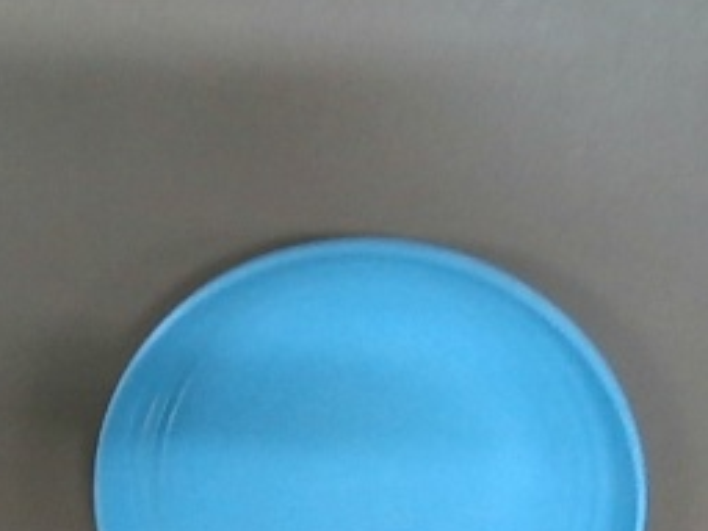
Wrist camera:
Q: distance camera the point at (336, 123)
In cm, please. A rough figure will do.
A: 37
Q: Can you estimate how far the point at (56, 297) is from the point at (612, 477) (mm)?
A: 210
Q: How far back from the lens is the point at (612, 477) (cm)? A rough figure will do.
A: 37
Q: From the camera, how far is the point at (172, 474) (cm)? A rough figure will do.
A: 39
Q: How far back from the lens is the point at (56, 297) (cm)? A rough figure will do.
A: 39
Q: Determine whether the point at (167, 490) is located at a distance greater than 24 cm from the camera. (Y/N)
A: Y
